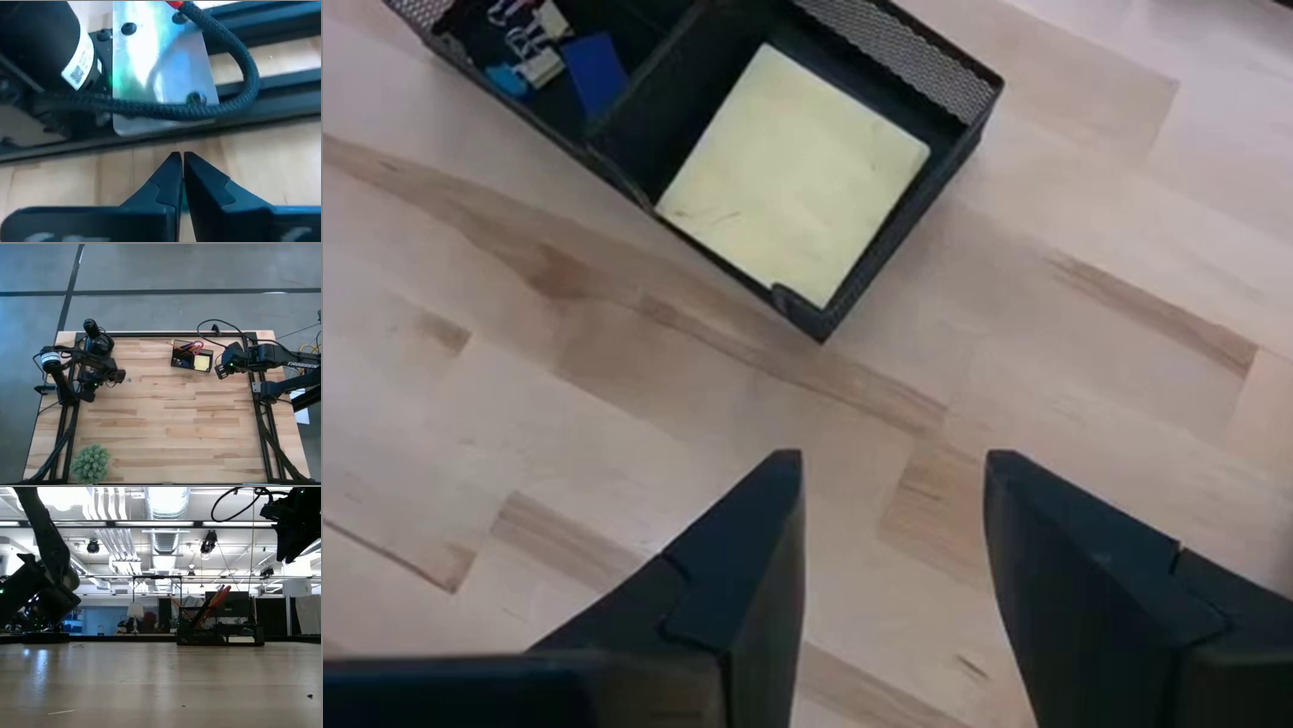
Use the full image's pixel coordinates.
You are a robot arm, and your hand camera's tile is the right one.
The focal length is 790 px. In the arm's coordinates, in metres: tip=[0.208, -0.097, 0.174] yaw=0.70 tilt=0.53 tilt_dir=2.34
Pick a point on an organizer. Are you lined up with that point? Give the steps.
Organizer: pixel (703, 99)
Where the gripper would land: (886, 483)
Error right in the picture ≈ -0.069 m
Error up in the picture ≈ 0.142 m
Picture right, in the arm's axes = (cos(yaw), sin(yaw)) = (cos(0.70), sin(0.70)) = (0.765, 0.644)
Picture up, in the arm's axes = (-sin(yaw), cos(yaw)) = (-0.644, 0.765)
Move = error right × picture right + error up × picture up = -0.069 × (0.765, 0.644) + 0.142 × (-0.644, 0.765) = (-0.144, 0.064) m
Target = tip + move = (0.208, -0.097) + (-0.144, 0.064) = (0.064, -0.033) m
Distance to move = √((-0.144)² + 0.064²) = 0.158 m
Lined up (within 0.02 m)? 0.158 ≥ 0.02, so no
